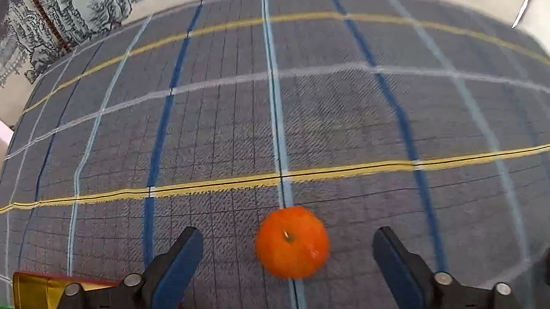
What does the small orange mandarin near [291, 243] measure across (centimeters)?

Roughly 4.1 cm.

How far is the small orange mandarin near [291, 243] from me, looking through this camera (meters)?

Roughly 0.118 m.

